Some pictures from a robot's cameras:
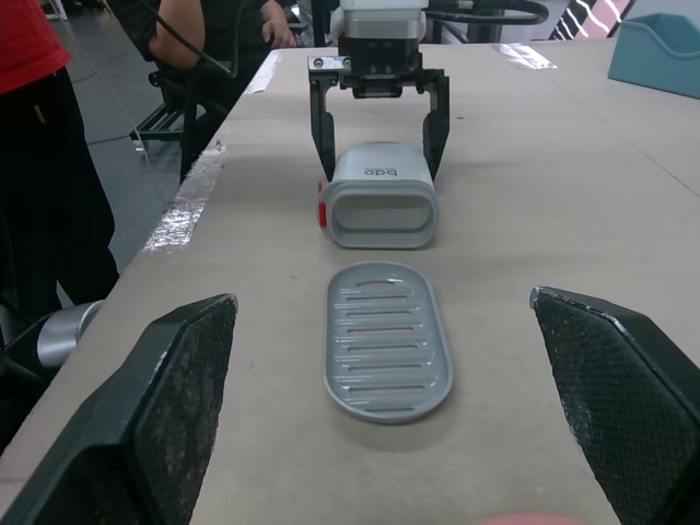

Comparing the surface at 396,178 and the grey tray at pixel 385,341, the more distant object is the surface at 396,178.
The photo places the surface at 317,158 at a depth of 36.7 cm.
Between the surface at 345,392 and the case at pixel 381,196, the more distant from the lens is the case at pixel 381,196.
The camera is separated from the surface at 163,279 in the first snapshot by 24.3 cm.
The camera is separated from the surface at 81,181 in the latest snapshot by 78.9 cm.
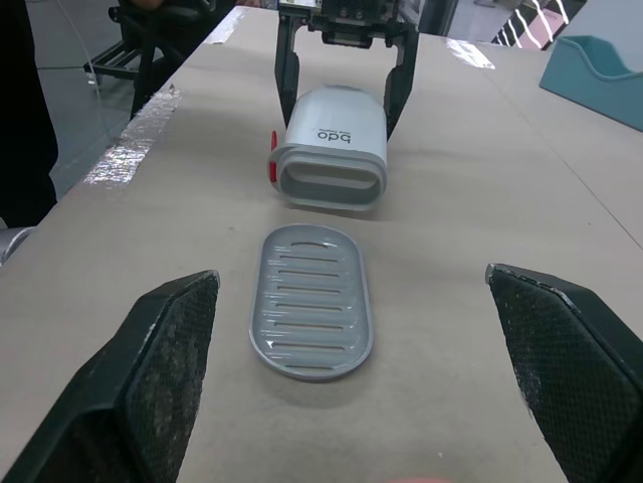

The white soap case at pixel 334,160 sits 22.6 cm from the camera.
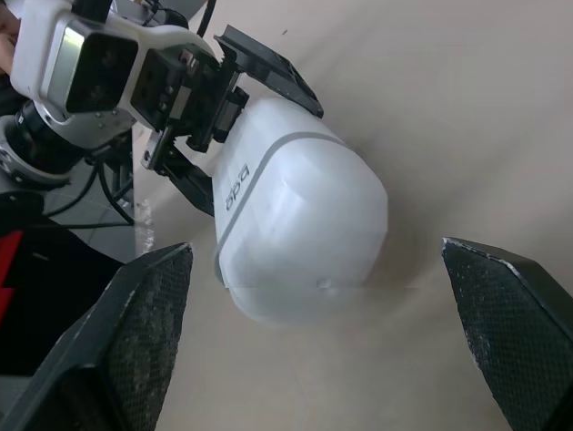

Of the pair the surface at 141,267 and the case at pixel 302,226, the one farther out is the case at pixel 302,226.
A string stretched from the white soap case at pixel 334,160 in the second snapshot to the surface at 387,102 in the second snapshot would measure 7.2 cm.
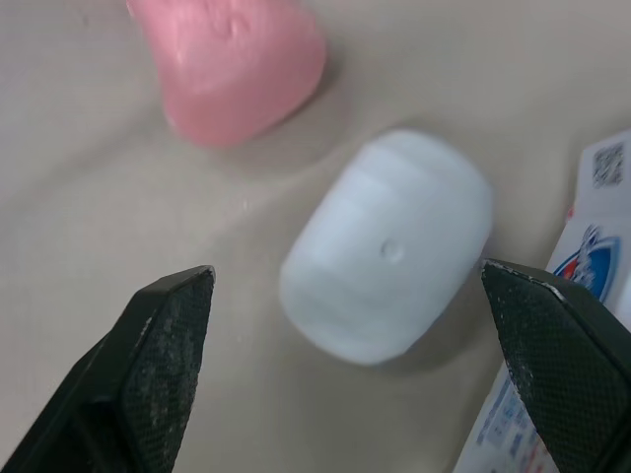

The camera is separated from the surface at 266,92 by 9.8 cm.
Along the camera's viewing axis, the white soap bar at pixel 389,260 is 9.0 cm out.
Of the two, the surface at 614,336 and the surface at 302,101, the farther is the surface at 302,101.
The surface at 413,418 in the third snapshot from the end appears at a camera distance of 15.5 cm.
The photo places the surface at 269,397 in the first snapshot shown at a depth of 17.7 cm.
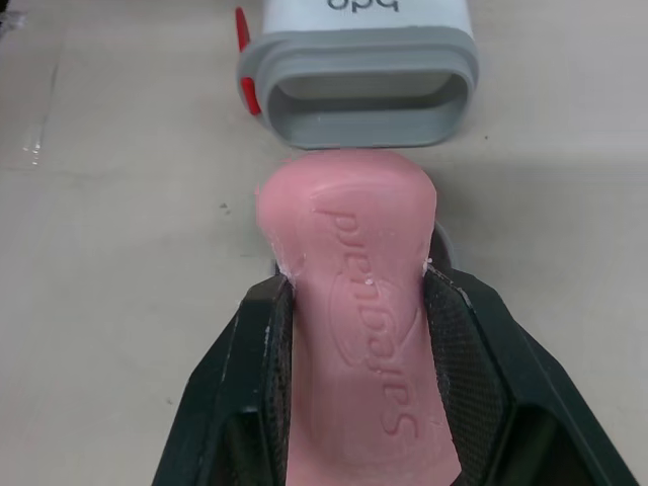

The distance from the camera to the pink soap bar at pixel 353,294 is 8.9 cm.
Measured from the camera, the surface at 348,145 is 13.5 cm away.
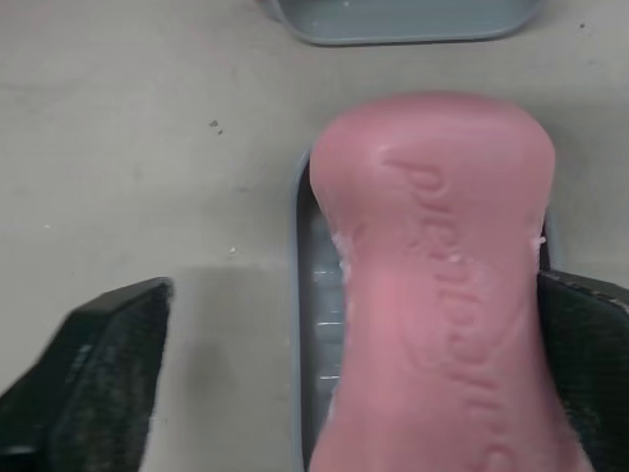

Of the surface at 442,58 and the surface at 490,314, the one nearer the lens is the surface at 490,314.
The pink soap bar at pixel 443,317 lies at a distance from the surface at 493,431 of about 1.8 cm.
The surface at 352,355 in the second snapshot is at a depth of 17.1 cm.
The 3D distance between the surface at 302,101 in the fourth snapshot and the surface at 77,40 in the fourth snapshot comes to 7.4 cm.
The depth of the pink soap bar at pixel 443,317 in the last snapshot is 7.9 cm.
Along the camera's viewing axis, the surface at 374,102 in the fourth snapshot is 11.9 cm out.
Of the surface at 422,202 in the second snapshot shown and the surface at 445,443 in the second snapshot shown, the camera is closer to the surface at 445,443 in the second snapshot shown.
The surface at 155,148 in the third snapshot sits 20.3 cm from the camera.
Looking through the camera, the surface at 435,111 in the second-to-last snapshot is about 13.5 cm away.
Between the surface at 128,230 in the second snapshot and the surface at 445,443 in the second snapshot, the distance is 18.6 cm.
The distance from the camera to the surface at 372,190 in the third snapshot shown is 12.2 cm.
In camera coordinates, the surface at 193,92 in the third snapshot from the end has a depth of 9.6 cm.
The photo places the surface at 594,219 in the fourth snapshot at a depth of 10.6 cm.
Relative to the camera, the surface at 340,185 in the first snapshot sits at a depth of 24.0 cm.
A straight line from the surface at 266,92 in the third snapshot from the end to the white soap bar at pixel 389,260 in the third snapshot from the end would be 5.2 cm long.
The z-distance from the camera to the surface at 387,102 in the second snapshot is 26.6 cm.
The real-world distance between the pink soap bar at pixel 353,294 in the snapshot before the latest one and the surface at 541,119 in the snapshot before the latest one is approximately 10.5 cm.
